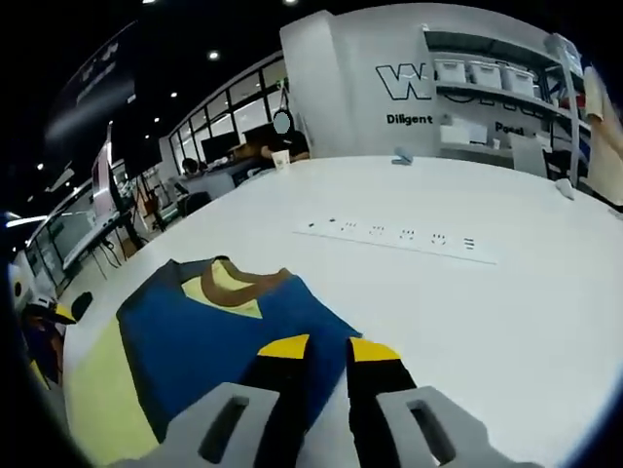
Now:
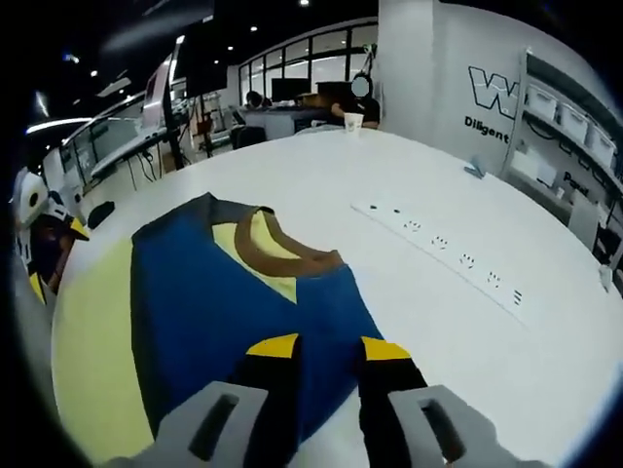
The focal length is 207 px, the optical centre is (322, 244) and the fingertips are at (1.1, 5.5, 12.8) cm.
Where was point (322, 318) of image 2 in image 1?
[283, 320]
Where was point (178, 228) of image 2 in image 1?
[154, 295]
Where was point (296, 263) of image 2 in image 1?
[253, 289]
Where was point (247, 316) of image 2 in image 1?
[225, 342]
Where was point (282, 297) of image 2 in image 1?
[249, 318]
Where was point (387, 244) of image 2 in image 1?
[330, 248]
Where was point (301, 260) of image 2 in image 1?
[257, 285]
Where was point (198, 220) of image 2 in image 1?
[168, 284]
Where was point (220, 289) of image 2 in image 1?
[199, 330]
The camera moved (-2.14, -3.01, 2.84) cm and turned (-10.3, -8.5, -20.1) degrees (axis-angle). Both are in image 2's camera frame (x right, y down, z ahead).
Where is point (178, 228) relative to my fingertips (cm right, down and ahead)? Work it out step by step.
Match in image 1: (154, 295)
Lens distortion: noticeable, but triangulation still works here
With the camera's turn undone = (154, 295) rotated by (10.3, 8.5, 20.1) degrees = (200, 205)
Shift in y = 205 − 228 = -23 px
Pixels from centre = 205 − 244 = -39 px
Depth = (focal length × move down − pixels from centre × move ahead) / shift = (207 × (-3.01) − (-39) × 2.84) / (-23) = (-623.07 − (-110.76)) / (-23) = -512.31 / (-23) = 22.3 cm
Right of the camera ≈ -18.9 cm
Down from the camera ≈ -2.1 cm
From the fingertips = (right, down, depth) − fingertips = (-18.9, -2.1, 22.3) − (1.1, 5.5, 12.8) = (-20.0, -7.6, 9.5) cm
Between the fingers? no
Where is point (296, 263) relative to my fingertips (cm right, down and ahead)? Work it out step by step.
Match in image 1: (253, 289)
Lens distortion: small
With the camera's turn undone = (253, 289) rotated by (10.3, 8.5, 20.1) degrees = (282, 231)
Shift in y = 231 − 263 = -32 px
Pixels from centre = 231 − 244 = -13 px
Depth = (focal length × move down − pixels from centre × move ahead) / shift = (207 × (-3.01) − (-13) × 2.84) / (-32) = (-623.07 − (-36.92)) / (-32) = -586.15 / (-32) = 18.3 cm
Right of the camera = (x − centre x) × depth / focal length = (296 − 322) × 18.3 / 207 = -2.3 cm
Down from the camera = (y − centre y) × depth / focal length = (263 − 244) × 18.3 / 207 = 1.7 cm
From the fingertips = (right, down, depth) − fingertips = (-2.3, 1.7, 18.3) − (1.1, 5.5, 12.8) = (-3.4, -3.8, 5.5) cm
Between the fingers? no
